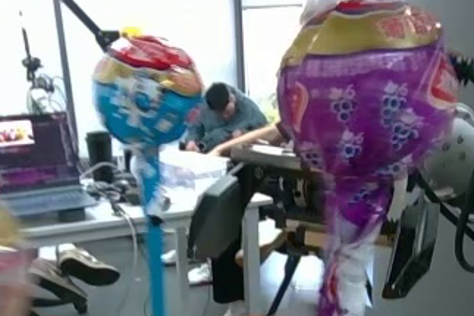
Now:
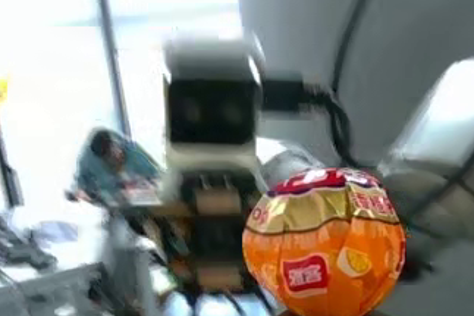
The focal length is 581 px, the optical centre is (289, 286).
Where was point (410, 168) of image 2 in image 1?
out of view
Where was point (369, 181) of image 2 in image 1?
moved
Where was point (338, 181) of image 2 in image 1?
moved
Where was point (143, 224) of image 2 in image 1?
moved
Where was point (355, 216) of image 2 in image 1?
moved
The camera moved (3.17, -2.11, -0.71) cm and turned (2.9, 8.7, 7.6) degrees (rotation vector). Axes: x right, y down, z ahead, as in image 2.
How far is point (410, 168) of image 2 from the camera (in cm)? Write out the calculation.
Match in image 1: out of view, so can't triangulate
Depth ≈ 33.1 cm
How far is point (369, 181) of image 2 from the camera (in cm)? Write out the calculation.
Match in image 1: it moved, so can't triangulate
Depth ≈ 9.4 cm
